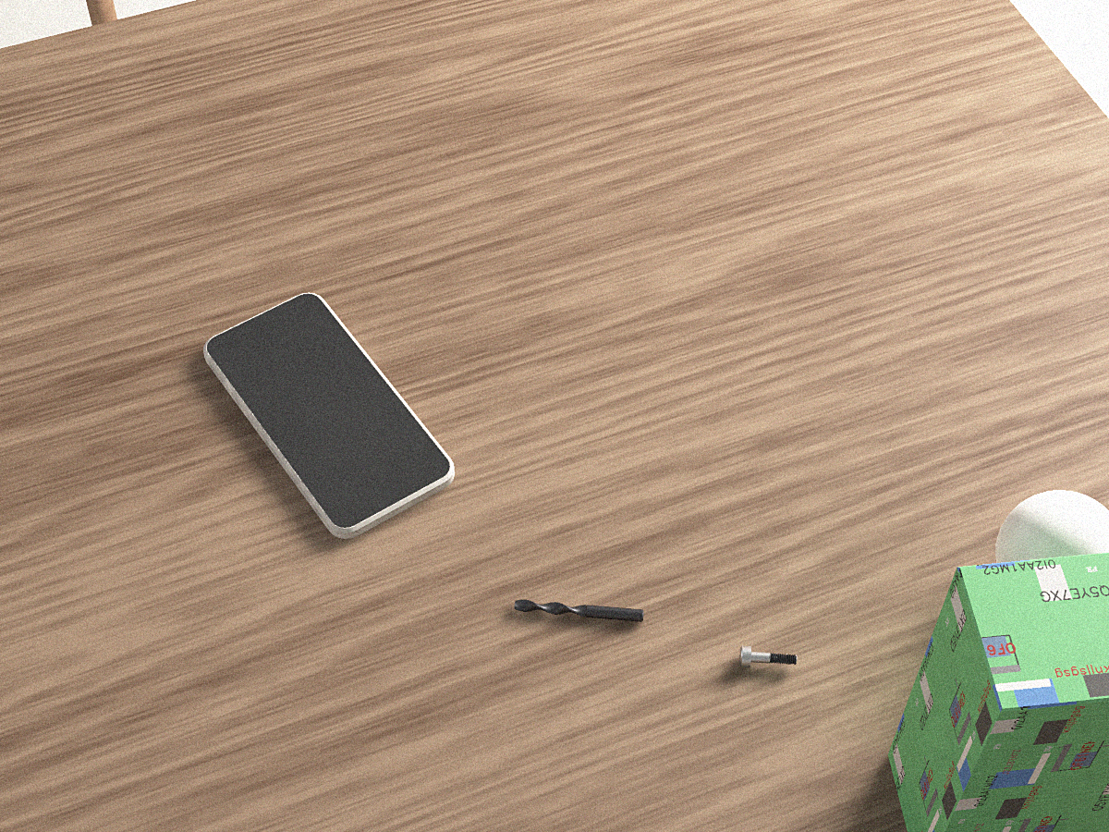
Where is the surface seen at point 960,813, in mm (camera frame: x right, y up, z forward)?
(158, -155, 698)

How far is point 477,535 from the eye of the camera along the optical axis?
854 mm

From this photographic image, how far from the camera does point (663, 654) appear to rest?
0.817 m

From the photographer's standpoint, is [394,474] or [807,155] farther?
[807,155]

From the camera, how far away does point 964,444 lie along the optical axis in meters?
0.891

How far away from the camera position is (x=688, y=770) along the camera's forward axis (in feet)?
2.570

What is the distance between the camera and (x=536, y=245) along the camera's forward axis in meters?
0.966

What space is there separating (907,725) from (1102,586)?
12.7 cm

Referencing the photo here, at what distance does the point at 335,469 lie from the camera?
0.866m

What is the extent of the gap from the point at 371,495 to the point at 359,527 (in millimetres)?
18

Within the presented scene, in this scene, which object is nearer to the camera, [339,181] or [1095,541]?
[1095,541]

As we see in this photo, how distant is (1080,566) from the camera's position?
664mm

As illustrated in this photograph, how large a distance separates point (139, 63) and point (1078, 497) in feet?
1.925

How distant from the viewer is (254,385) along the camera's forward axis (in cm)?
89.6

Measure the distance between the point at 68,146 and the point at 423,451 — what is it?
0.298 metres

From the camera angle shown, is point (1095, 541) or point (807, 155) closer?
point (1095, 541)

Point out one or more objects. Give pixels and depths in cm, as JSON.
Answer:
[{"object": "phone", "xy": [328, 415], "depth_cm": 88.5}]

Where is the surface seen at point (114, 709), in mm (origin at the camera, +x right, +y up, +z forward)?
(-196, -130, 797)
